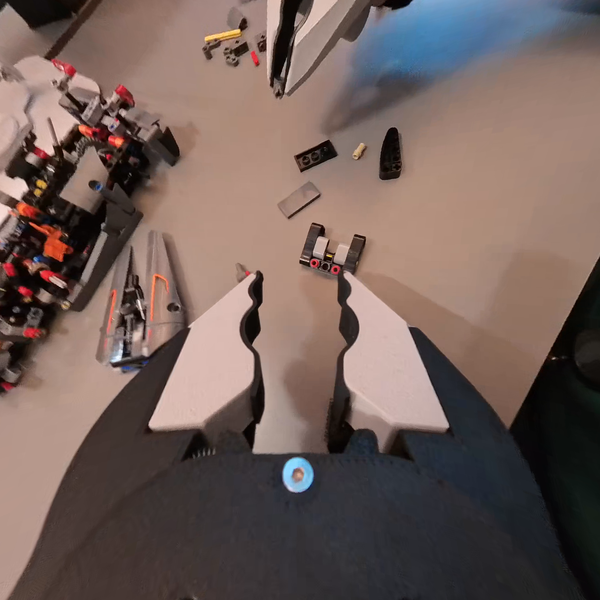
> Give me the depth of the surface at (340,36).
Approximately 14.5 cm.
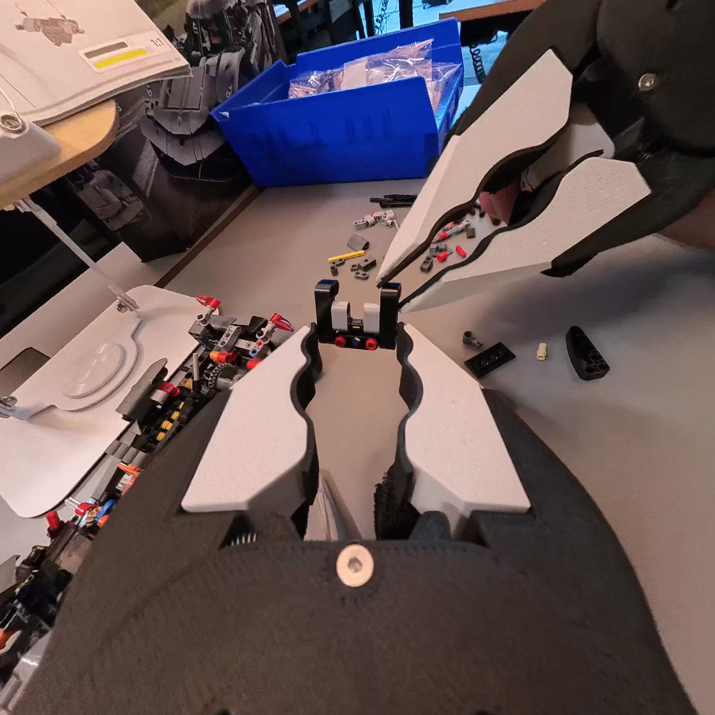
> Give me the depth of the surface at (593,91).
Approximately 11.5 cm.
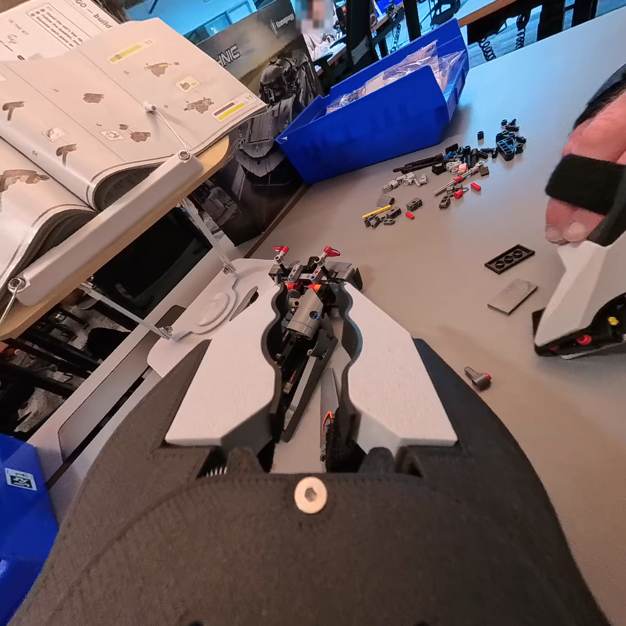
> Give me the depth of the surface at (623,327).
Approximately 13.7 cm.
